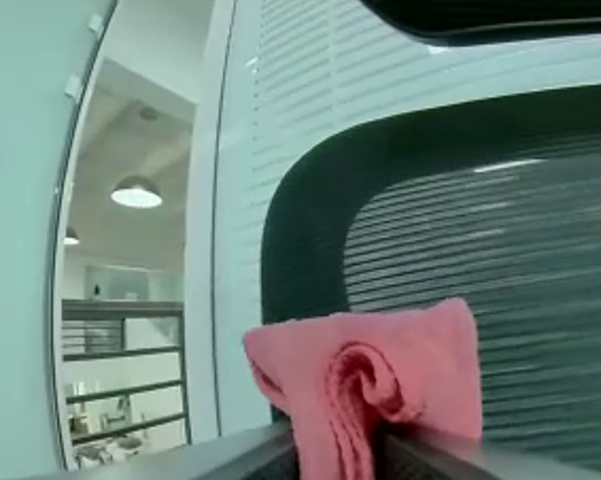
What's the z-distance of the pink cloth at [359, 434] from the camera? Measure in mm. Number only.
89
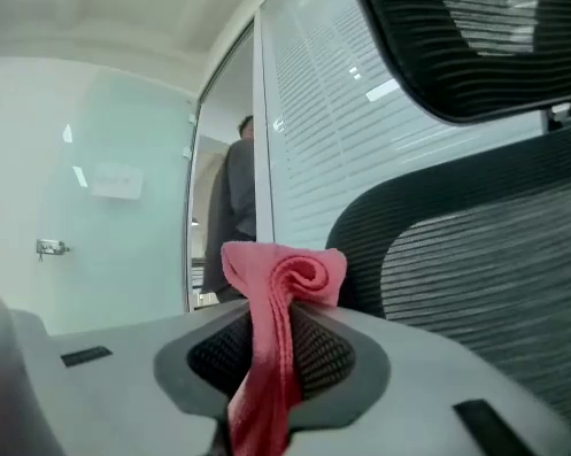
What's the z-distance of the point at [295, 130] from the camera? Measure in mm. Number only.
319
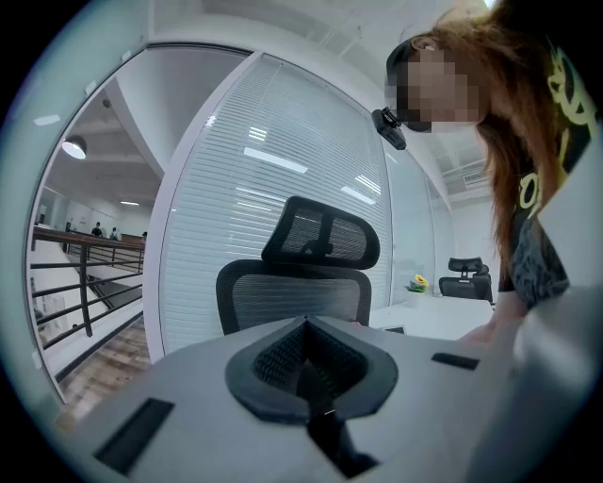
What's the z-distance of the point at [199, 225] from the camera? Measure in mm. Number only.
358
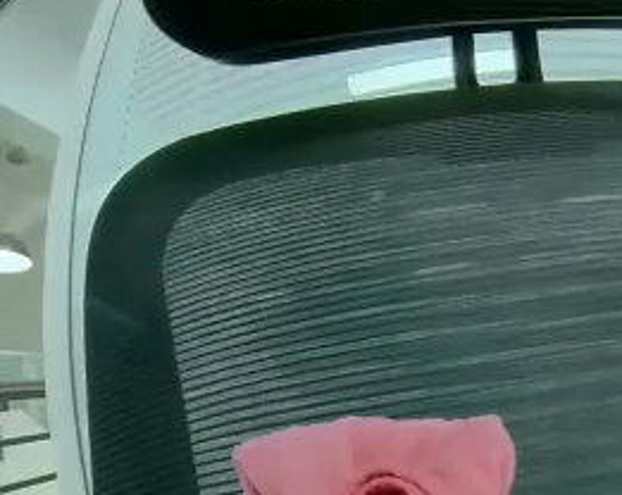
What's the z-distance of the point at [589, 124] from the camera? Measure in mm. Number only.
175
